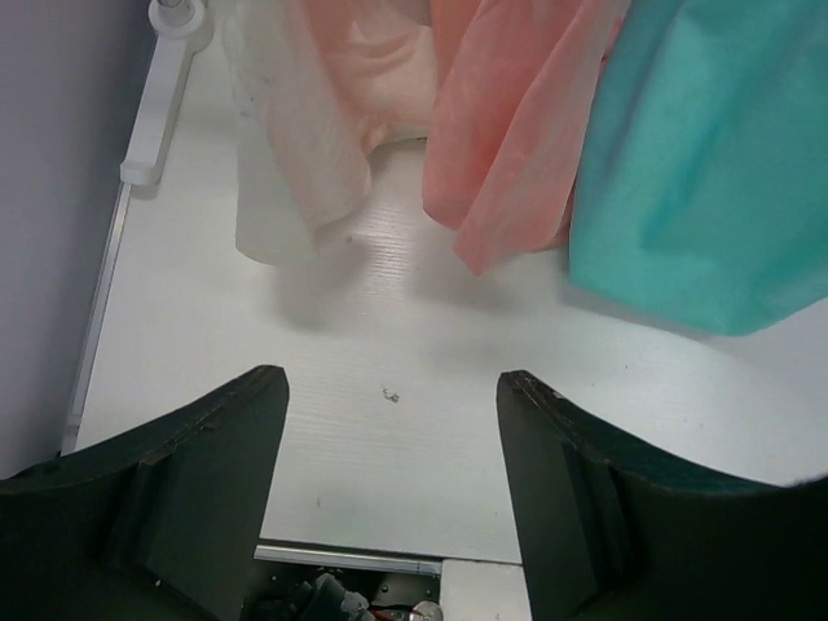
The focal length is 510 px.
Measured only along the gripper's pointing direction, how far away from the fingertips is the teal fabric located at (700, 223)? Give it in inches. ~10 inches
Side offset from my fingertips to the salmon-pink garment located at (493, 199)? Give it in inches. right 2 inches
how far in front of the tool tip is the salmon-pink garment located at (493, 199), along the approach
Give it in inches. ~5 inches
Lateral offset direction of the teal fabric relative to the TCP: left or right? right
